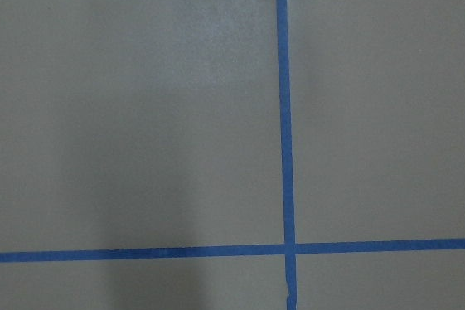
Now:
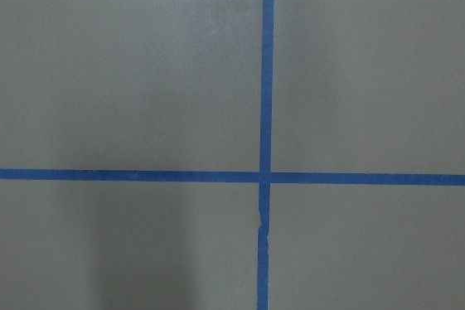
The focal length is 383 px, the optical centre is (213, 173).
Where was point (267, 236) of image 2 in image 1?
[295, 305]
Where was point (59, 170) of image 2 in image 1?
[92, 250]
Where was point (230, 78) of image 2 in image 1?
[252, 155]
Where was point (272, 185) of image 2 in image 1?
[297, 256]
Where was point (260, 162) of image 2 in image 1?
[285, 235]
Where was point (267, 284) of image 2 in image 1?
out of view
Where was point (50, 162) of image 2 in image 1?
[83, 243]
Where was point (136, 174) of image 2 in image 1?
[166, 251]
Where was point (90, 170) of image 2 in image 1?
[122, 249]
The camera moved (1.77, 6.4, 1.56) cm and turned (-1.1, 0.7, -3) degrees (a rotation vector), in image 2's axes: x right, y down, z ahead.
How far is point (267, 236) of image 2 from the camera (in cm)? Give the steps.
In image 1: (295, 305)
Lens distortion: small
Corrected for the turn = (295, 305) rotated by (1.1, -0.7, 3) degrees = (283, 300)
Disparity in y = 300 - 236 = 64 px
Pixels from centre = 300 - 173 = 127 px
Depth = (focal length × move down - pixels from centre × move ahead) / disparity = (383 × 6.4 - 127 × 1.56) / 64 = (2451.2 - 198.12) / 64 = 2253.08 / 64 = 35.2 cm
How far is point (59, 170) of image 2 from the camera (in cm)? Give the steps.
In image 1: (92, 250)
Lens distortion: small
Corrected for the turn = (92, 250) rotated by (1.1, -0.7, 3) degrees = (84, 236)
Disparity in y = 236 - 170 = 66 px
Pixels from centre = 236 - 173 = 63 px
Depth = (focal length × move down - pixels from centre × move ahead) / disparity = (383 × 6.4 - 63 × 1.56) / 66 = (2451.2 - 98.28) / 66 = 2352.92 / 66 = 35.7 cm
